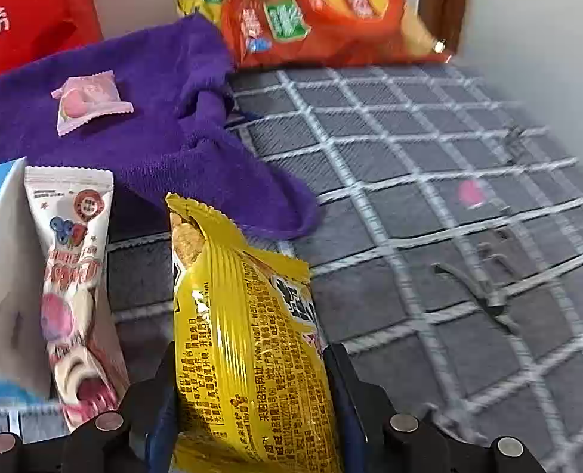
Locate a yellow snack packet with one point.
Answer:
(250,348)

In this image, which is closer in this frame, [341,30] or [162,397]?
[162,397]

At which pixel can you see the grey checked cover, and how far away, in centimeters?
(459, 223), 17.3 centimeters

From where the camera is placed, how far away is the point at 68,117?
0.204 meters

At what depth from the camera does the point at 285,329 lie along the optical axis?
90 mm

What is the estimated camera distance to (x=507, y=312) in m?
0.141

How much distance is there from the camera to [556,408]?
11.0cm

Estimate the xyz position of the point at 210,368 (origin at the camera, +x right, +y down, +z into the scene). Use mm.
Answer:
(-19, 31, 81)

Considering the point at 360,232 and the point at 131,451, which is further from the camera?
the point at 360,232

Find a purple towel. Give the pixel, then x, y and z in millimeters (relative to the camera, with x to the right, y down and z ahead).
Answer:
(160,122), at (-84, -76, 223)

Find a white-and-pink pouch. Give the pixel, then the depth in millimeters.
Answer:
[77, 283], 112 millimeters

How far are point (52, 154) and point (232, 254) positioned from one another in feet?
0.629

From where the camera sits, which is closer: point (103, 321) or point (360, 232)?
point (103, 321)

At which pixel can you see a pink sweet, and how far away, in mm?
(92, 99), 218 mm

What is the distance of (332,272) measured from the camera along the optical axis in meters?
0.153

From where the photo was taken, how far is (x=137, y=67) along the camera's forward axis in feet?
0.883

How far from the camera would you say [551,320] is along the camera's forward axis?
13.7 cm

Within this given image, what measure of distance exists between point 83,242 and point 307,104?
0.572ft

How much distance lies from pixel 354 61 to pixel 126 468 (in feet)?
1.019

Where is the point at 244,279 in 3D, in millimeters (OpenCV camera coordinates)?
(-12, 11, 92)

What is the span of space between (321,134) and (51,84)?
0.807 feet

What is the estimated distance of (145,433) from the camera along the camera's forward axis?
65mm
